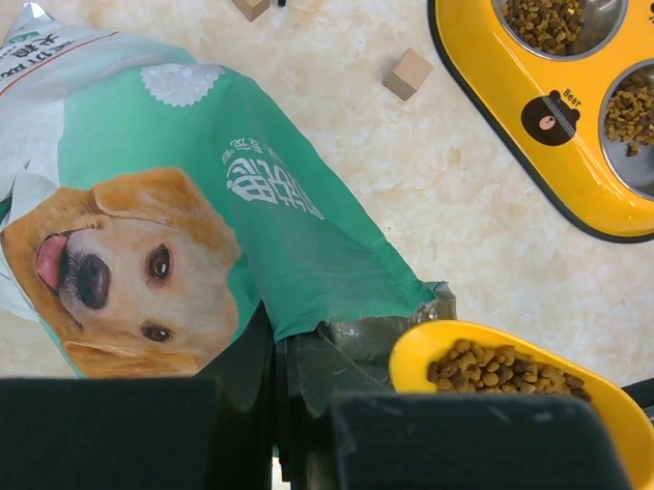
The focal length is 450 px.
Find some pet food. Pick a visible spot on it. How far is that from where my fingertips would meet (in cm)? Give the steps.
Where the fingertips would meet: at (284, 307), depth ≈ 14.9 cm
Pet food: at (491, 370), depth ≈ 20.9 cm
Forward = object depth − fingertip depth = 20.9 − 14.9 = 6.0 cm
Right of the fingertips ≈ 9.8 cm
Down from the fingertips ≈ 3.8 cm
Distance = √(forward² + right² + down²) = √(6.0² + 9.8² + 3.8²) = 12.1 cm
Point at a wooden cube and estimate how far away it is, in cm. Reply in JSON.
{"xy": [409, 73], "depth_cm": 41.8}
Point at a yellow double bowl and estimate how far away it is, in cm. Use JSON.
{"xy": [537, 92], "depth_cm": 41.8}
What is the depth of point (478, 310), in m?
0.451
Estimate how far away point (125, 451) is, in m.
0.031
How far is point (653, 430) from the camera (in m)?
0.193
